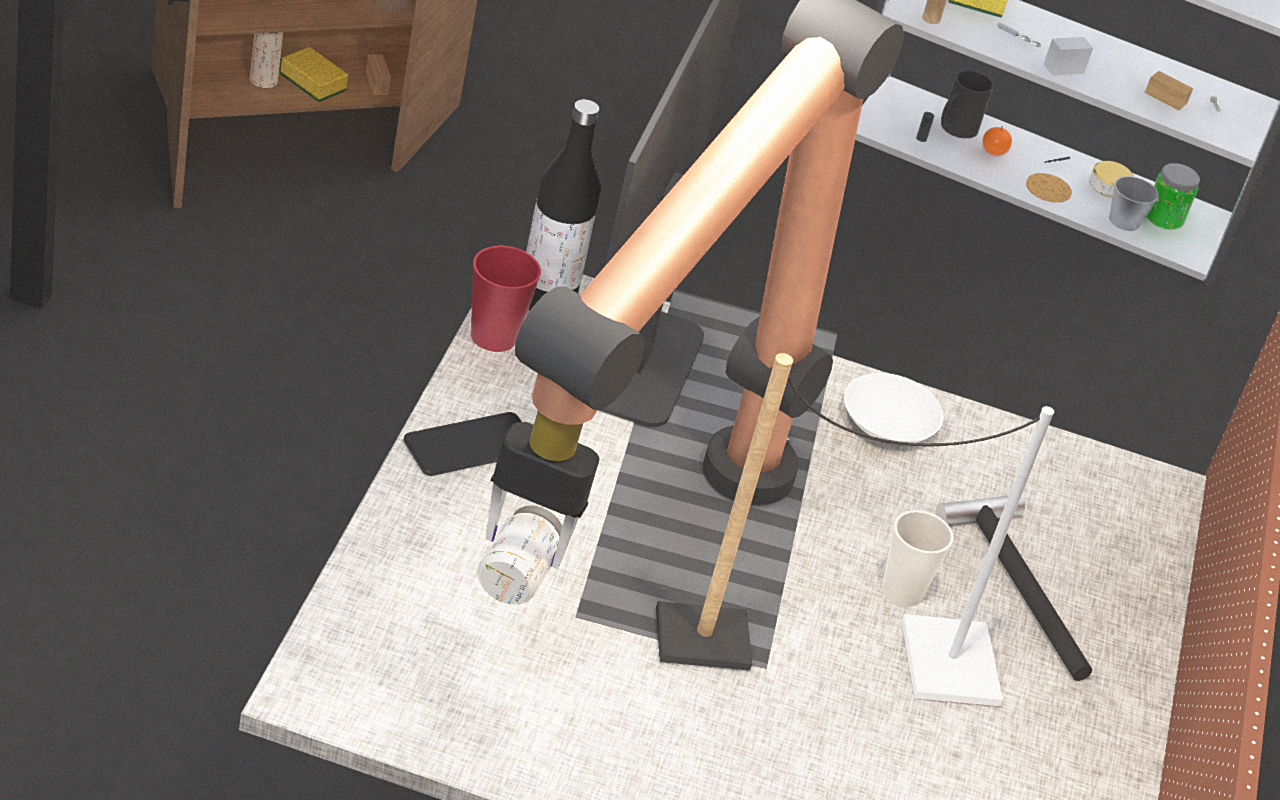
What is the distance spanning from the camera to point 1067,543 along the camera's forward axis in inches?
119.90

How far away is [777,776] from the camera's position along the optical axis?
266.9 cm

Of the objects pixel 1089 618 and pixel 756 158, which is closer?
pixel 756 158

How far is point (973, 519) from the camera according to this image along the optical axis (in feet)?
9.938

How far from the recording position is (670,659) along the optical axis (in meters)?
2.760

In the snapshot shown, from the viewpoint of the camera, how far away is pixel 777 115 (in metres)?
2.487

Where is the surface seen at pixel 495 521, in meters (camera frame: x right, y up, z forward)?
(-0.149, -0.125, 2.560)

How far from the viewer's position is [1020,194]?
493.1 cm

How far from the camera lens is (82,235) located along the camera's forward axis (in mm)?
4315

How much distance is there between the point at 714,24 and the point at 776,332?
380 millimetres

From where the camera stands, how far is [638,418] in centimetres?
305.8

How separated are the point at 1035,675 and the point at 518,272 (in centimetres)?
81.1

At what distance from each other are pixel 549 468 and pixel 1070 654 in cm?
73.8

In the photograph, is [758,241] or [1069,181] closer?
[758,241]

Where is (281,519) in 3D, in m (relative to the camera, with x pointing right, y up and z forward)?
(-0.559, -0.186, 3.880)

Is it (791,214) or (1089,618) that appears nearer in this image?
(791,214)

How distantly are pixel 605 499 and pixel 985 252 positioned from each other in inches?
78.94
